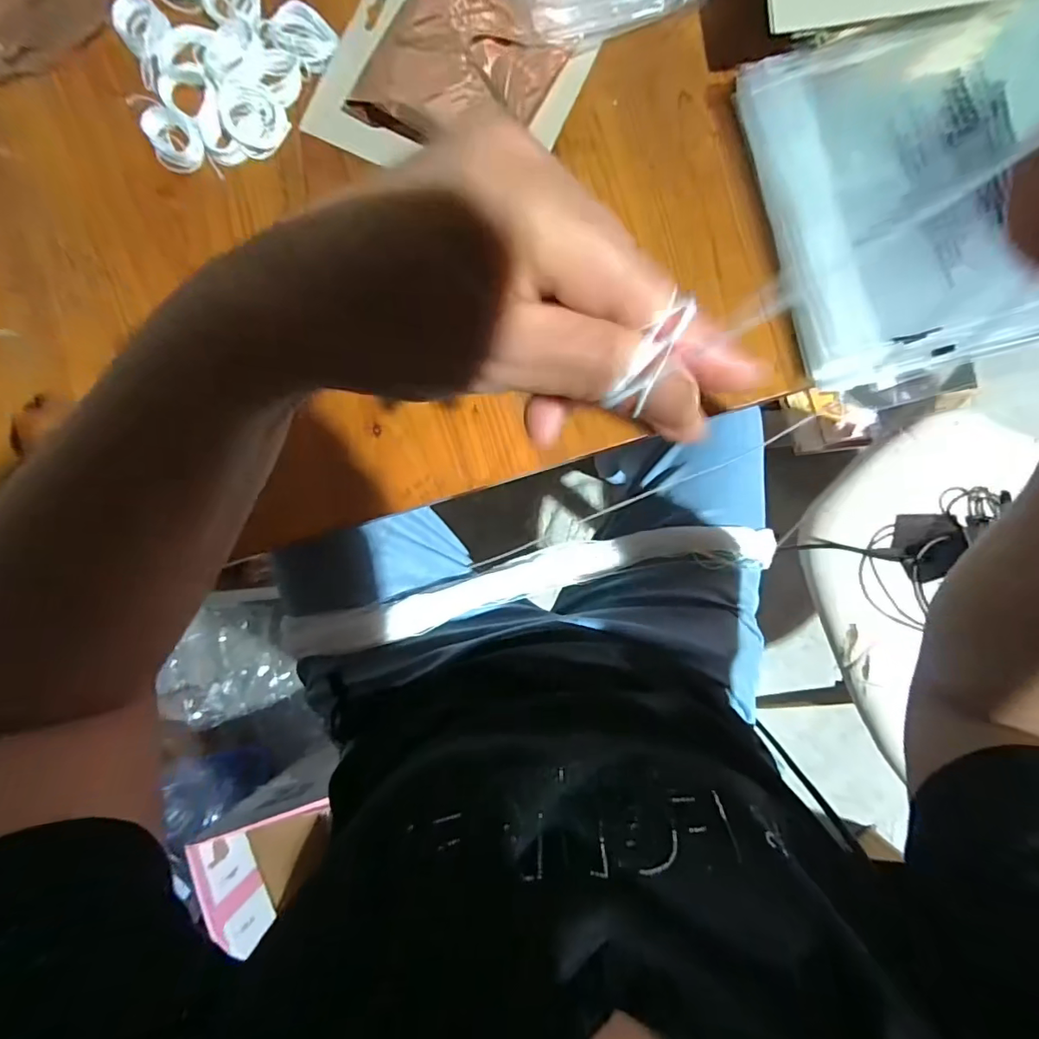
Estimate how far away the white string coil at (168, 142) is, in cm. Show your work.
Opposite edges: (154, 102), (194, 172)
Physical span ≈ 5.3 cm
Span in pixels = sqrt((194 - 154)^2 + (172 - 102)^2) = 81 px
Focal length ≈ 500 px
Distance from the camera = focal length * physical span / span in pixels = 500 * 5.3 / 81 = 32.7 cm
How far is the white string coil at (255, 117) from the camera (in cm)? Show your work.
Opposite edges: (260, 83), (260, 160)
Physical span ≈ 5.1 cm
Span in pixels = 160 - 83 = 77 px
Distance from the camera = focal length * physical span / span in pixels = 500 * 5.1 / 77 = 33.1 cm
